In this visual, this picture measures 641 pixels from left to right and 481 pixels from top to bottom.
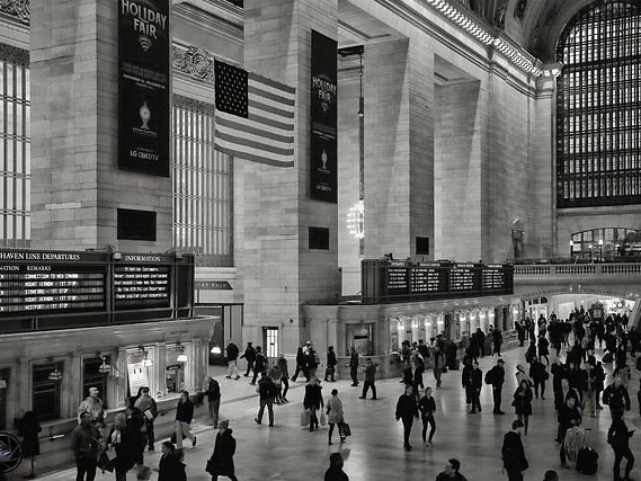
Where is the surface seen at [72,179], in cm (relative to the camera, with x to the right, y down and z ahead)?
(-554, -136, 1761)

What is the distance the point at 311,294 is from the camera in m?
24.7

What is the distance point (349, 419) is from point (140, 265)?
571 cm

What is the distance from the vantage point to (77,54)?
17528mm

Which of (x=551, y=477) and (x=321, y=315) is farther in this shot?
(x=321, y=315)

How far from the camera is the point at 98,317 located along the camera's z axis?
14.9m

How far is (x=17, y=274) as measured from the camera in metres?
13.3

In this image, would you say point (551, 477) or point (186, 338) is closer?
point (551, 477)

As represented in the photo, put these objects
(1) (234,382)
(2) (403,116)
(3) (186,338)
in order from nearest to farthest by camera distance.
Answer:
(3) (186,338) < (1) (234,382) < (2) (403,116)

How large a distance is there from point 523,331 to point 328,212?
12.8 m

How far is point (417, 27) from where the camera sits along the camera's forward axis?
107 ft

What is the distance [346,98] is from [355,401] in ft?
78.6

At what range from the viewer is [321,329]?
24.0 m

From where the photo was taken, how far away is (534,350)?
23.0m

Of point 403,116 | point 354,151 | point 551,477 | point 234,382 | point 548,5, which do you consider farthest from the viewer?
point 548,5

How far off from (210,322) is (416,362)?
5.74 meters

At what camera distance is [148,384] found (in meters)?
15.7

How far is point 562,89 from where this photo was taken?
52966 mm

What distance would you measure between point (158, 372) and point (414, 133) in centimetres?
1894

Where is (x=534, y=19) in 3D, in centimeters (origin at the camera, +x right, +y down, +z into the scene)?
(1389, -1432, 5086)

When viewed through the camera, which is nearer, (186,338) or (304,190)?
(186,338)

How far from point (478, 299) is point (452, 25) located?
1297cm

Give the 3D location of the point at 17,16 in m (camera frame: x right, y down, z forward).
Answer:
(-9.19, -6.80, 23.90)
